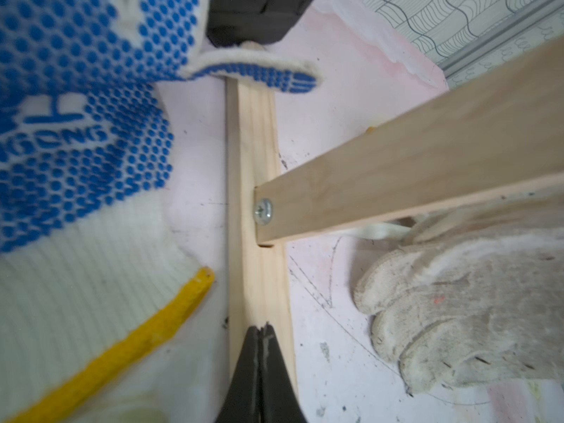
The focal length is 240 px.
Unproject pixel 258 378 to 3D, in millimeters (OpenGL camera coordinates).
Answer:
(-7, -46, -70)

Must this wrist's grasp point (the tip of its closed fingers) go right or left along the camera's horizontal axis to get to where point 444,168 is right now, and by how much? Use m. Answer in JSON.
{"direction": "right", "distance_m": 0.052}

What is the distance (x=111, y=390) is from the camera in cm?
7.9

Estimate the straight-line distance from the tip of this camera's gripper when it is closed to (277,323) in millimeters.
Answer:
16

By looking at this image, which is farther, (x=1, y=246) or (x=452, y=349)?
(x=452, y=349)

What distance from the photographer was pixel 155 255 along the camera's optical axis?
90 millimetres

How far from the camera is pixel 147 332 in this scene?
80 mm

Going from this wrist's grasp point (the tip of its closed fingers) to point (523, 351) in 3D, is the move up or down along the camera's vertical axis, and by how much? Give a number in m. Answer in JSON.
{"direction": "down", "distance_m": 0.029}

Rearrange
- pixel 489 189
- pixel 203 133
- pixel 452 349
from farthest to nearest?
1. pixel 452 349
2. pixel 203 133
3. pixel 489 189

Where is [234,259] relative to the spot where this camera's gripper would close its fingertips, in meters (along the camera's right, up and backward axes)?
(-0.014, 0.027, -0.015)

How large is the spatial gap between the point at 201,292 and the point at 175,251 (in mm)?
19

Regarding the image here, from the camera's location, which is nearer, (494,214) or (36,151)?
(36,151)

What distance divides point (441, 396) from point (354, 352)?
0.11 meters

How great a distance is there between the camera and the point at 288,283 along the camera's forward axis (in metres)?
0.12

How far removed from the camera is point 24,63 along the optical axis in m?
0.05

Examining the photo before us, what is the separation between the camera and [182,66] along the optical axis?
0.09m

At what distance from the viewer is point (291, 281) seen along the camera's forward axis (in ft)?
0.45

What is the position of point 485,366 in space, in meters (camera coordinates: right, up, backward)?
(0.133, -0.096, -0.172)

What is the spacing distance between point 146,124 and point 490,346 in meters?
0.23

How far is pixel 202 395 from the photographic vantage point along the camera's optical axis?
0.315 feet

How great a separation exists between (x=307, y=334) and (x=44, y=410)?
0.361 feet

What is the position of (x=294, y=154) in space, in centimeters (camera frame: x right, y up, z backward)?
(0.8, 3.7, -16.6)

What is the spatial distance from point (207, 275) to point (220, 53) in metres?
0.09

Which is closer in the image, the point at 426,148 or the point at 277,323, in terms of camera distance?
the point at 426,148

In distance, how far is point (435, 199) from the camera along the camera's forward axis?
67 millimetres

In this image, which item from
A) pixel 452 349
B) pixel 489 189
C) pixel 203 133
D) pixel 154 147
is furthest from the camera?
pixel 452 349

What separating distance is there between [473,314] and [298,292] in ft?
0.37
